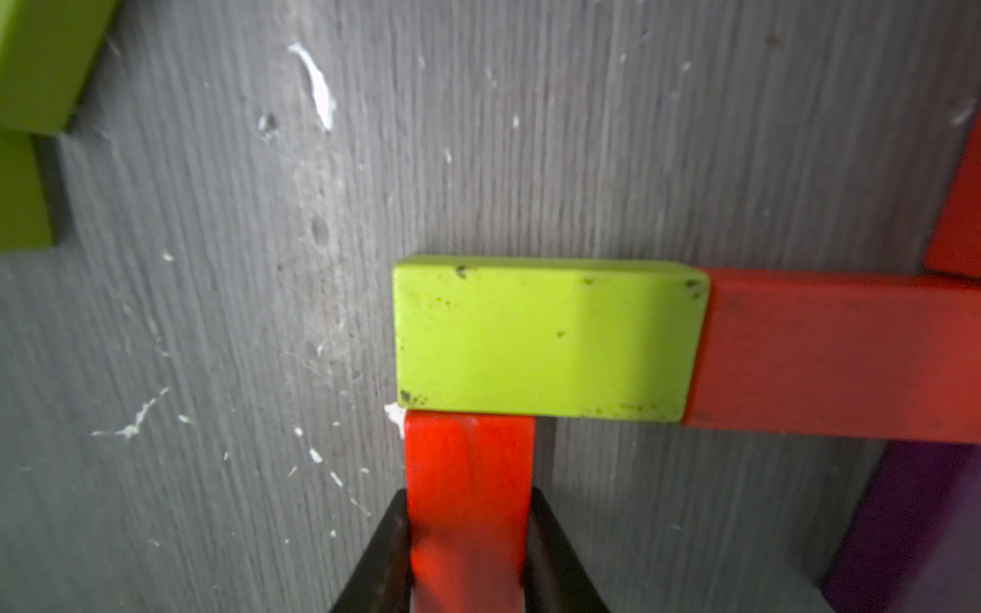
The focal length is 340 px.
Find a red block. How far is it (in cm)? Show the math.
Location: (468, 454)
Edge pixels: (409, 511), (528, 511)
Size in pixels = 528 − 409 = 119 px
True size ≈ 2.7 cm
Distance from the camera = focal length × true size / size in pixels = 340 × 2.7 / 119 = 7.7 cm
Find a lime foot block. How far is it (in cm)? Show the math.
Location: (529, 337)
Edge pixels: (395, 332), (698, 342)
Size in pixels = √((698 − 395)² + (342 − 332)²) = 303 px
True size ≈ 5.8 cm
Distance from the camera = focal length × true size / size in pixels = 340 × 5.8 / 303 = 6.5 cm
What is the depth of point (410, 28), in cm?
6.8
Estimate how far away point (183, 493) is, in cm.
10.4
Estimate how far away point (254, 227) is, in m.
0.081
